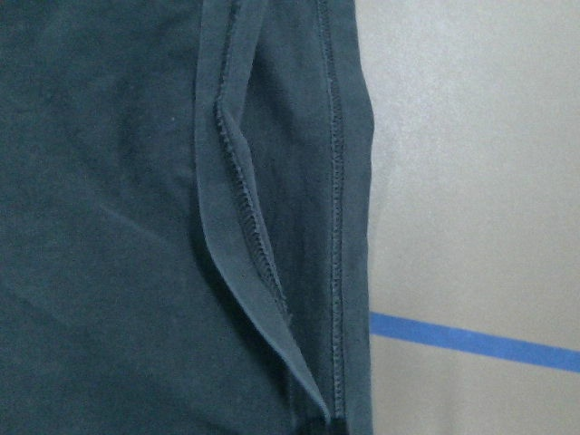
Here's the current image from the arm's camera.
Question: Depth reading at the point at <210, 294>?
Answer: Roughly 18.4 centimeters.

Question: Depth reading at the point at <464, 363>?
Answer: Roughly 19.0 centimeters.

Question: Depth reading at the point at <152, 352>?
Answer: Roughly 17.7 centimeters.

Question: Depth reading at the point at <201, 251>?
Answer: Roughly 18.6 centimeters.

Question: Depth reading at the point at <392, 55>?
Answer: Roughly 22.0 centimeters.

